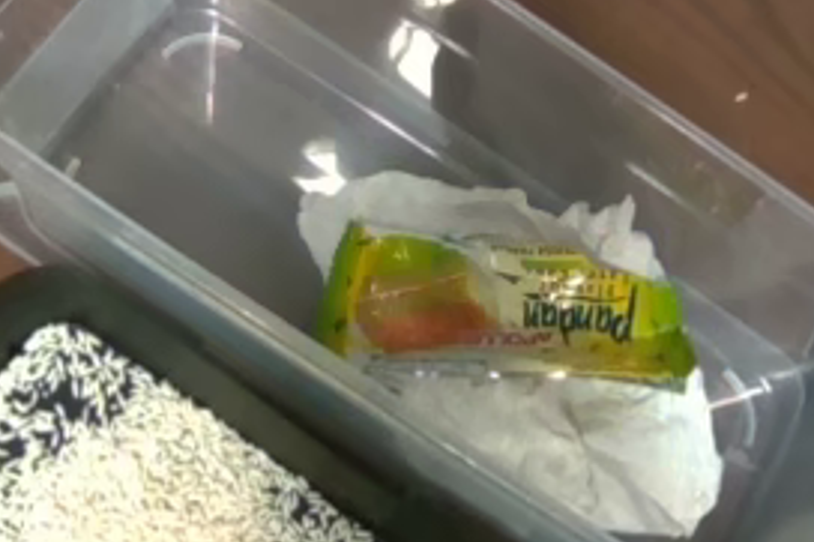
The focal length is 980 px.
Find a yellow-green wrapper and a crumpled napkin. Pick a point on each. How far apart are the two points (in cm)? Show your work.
Yellow-green wrapper: at (507, 309), depth ≈ 35.1 cm
Crumpled napkin: at (579, 423), depth ≈ 35.4 cm
Offset in the image plane ≈ 4.9 cm
Depth offset = 35.4 − 35.1 = 0.3 cm
Total distance = √(offset in the image plane² + depth offset²) = √(4.9² + 0.3²) = 4.9 cm
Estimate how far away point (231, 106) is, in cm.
39.0
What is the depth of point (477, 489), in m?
0.301
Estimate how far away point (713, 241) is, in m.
0.352
